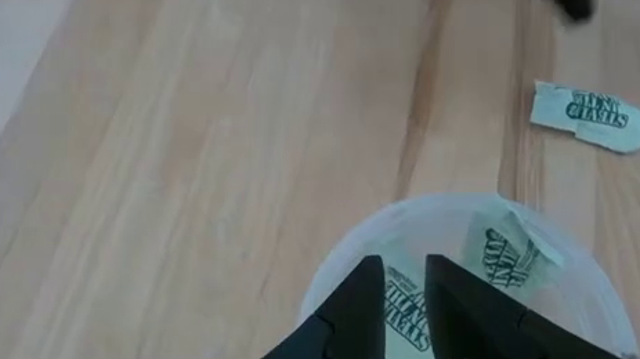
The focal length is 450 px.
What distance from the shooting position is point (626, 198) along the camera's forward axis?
0.641ft

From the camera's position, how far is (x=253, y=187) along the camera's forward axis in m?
0.206

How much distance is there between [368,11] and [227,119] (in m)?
0.094

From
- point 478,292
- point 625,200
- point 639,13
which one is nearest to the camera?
point 478,292

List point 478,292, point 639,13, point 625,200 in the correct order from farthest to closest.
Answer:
point 639,13 > point 625,200 > point 478,292

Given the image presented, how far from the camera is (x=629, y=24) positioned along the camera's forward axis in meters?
0.229

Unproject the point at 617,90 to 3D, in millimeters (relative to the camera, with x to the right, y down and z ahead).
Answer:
(151, -46, 215)

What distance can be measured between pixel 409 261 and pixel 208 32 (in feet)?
0.532

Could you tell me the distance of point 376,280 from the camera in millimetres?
88

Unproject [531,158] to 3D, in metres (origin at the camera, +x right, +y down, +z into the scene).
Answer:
(0.100, -0.010, 0.204)

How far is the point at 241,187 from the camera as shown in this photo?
207mm

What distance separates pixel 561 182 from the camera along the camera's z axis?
0.200m

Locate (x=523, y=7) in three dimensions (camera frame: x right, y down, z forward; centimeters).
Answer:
(11.0, -9.3, 23.5)

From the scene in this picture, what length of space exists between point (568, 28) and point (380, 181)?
0.444 ft

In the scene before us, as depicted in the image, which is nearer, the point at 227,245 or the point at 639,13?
the point at 227,245

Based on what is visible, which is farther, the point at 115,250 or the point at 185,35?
the point at 185,35

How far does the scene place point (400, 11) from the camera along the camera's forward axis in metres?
0.237

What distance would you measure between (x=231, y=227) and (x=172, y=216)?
0.027 metres

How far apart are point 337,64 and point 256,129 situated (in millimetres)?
53

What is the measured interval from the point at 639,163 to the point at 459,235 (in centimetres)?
12.4

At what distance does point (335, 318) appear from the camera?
0.235ft

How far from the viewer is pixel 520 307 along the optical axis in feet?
0.239

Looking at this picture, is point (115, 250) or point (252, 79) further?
point (252, 79)
